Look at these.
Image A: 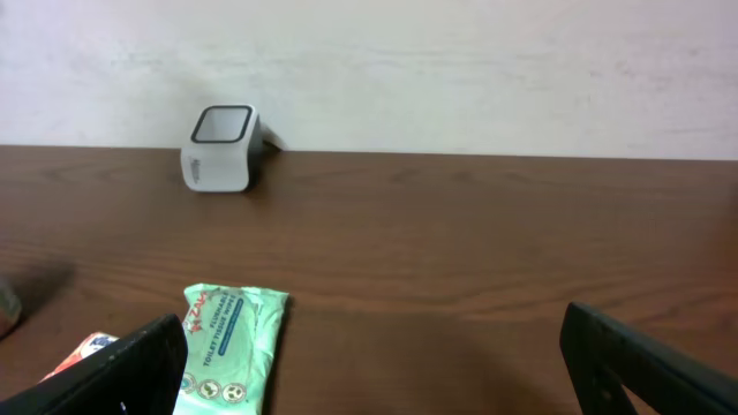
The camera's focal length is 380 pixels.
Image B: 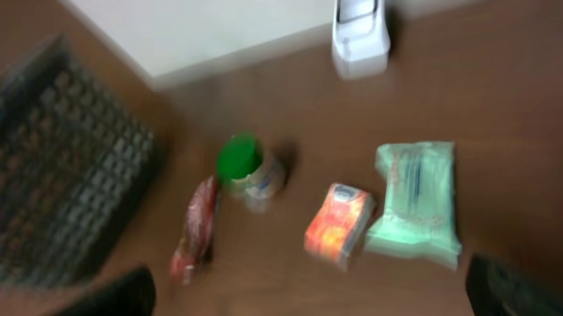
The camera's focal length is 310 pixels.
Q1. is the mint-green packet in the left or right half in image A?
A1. left

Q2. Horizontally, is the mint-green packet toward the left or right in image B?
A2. right

